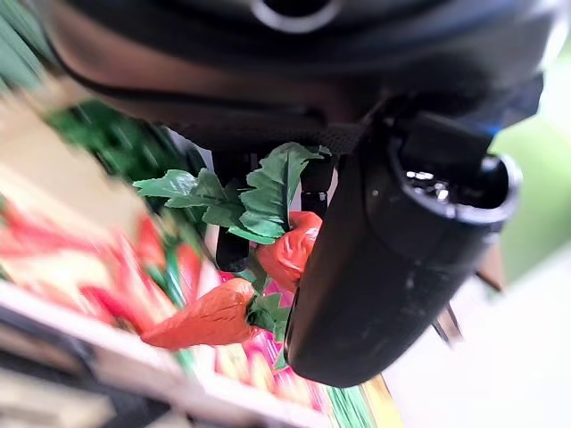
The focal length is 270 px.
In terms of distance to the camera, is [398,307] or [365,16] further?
[398,307]

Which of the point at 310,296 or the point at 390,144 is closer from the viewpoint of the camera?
the point at 390,144

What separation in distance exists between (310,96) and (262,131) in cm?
3.9

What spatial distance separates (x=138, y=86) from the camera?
0.168 feet

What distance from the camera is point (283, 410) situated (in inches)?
18.73

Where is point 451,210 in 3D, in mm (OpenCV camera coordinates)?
(29, -3, 52)

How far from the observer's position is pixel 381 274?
0.061m

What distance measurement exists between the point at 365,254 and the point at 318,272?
0.058 ft

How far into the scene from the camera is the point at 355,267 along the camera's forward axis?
6.3cm

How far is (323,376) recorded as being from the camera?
0.089 m

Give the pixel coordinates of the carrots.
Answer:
(211, 316)

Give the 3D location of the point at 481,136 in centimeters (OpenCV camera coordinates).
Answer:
(3.6, -1.7, 5.3)

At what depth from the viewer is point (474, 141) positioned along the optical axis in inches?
2.16

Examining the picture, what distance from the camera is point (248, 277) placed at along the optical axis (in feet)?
0.441

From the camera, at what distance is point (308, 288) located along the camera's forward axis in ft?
0.260

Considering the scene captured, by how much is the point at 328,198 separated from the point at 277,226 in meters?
0.042

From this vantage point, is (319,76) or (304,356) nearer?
(319,76)

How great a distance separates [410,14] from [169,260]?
0.503 meters
